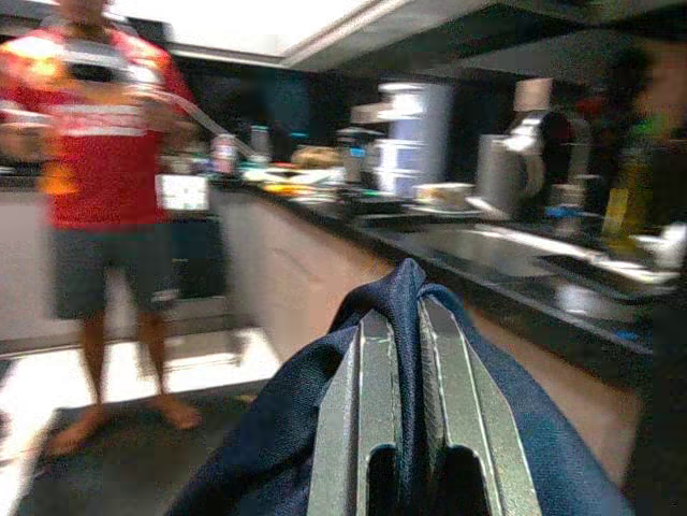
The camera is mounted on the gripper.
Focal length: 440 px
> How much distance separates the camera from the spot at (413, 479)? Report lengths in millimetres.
about 72 millimetres
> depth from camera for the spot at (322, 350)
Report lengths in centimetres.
about 10.0 centimetres
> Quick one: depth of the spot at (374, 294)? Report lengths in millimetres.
about 102 millimetres
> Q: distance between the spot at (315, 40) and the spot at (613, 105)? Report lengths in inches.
about 36.6 inches
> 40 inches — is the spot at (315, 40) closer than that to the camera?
no
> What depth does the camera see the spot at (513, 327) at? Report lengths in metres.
about 0.586 metres
